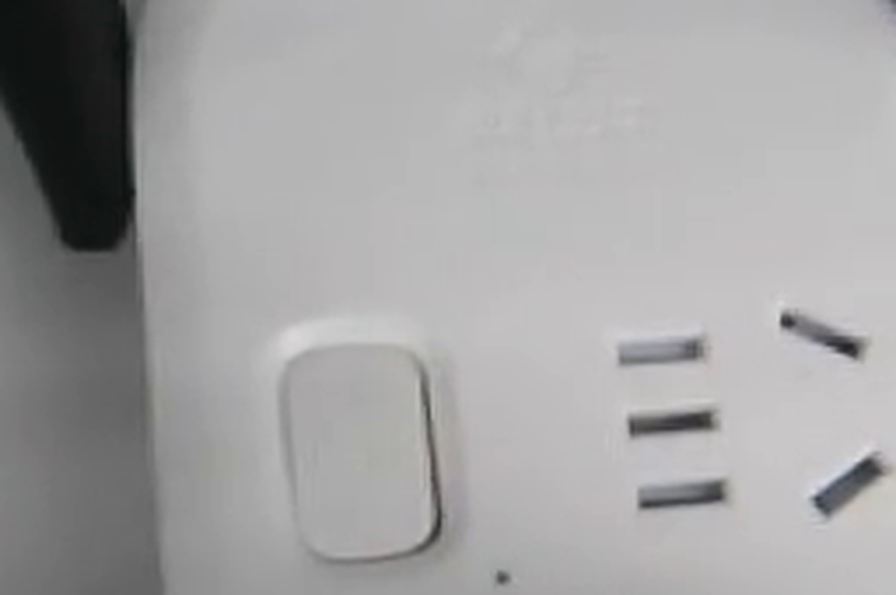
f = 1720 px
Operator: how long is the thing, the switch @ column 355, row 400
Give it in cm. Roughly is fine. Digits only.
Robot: 2
